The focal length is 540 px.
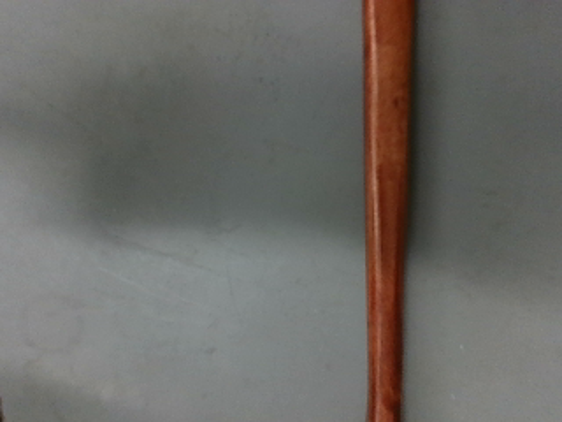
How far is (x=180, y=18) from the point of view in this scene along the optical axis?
0.130 m

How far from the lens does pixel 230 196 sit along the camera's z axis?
139 mm

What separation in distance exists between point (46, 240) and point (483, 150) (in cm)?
11.5

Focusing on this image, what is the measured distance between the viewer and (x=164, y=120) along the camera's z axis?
5.30 inches

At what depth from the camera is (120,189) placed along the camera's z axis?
0.138 meters

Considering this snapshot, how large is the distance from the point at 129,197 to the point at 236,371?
2.20 inches

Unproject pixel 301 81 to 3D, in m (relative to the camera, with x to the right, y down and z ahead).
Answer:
(0.003, -0.032, 0.133)

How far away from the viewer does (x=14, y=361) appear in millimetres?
148

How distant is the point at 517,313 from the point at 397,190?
2.00 inches

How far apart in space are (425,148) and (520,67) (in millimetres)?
30

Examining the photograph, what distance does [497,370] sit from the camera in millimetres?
151

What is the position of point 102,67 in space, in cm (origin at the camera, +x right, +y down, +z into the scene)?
(-4.6, -3.5, 13.2)

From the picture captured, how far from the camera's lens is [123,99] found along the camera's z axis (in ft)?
0.438

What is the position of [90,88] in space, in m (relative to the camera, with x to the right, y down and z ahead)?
(-0.049, -0.030, 0.133)

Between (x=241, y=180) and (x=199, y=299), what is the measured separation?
3.5 cm

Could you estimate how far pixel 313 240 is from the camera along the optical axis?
0.465 feet

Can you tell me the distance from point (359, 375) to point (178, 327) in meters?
0.052

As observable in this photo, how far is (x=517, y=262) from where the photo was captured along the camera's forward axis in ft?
0.473
